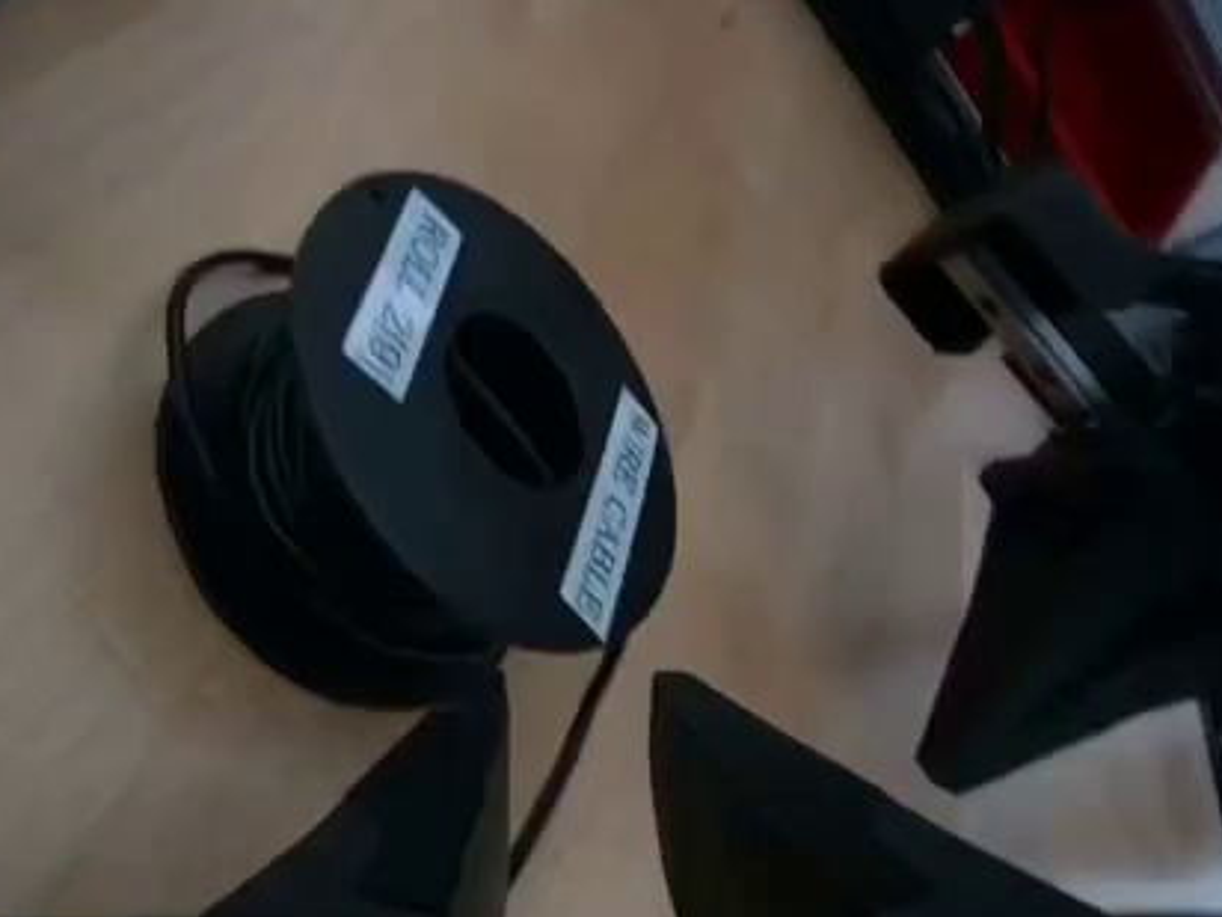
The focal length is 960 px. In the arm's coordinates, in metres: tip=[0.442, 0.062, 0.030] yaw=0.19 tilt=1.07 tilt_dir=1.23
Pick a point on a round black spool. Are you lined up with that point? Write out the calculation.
Round black spool: at (381, 654)
Spot straight below the gripper: (446, 756)
Offset right in the image ≈ -0.015 m
Offset up in the image ≈ 0.009 m
Image right, in the arm's axes = (cos(yaw), sin(yaw)) = (cos(0.19), sin(0.19)) = (0.982, 0.189)
Image up, in the arm's axes = (-sin(yaw), cos(yaw)) = (-0.189, 0.982)
Move = offset right * image right + offset up * image up = -0.015 * (0.982, 0.189) + 0.009 * (-0.189, 0.982) = (-0.016, 0.006) m
Target = tip + move = (0.442, 0.062) + (-0.016, 0.006) = (0.426, 0.068) m
Distance to move = sqrt((-0.016)^2 + 0.006^2) = 0.017 m
Lined up (within 0.02 m)? 0.017 < 0.02, so yes
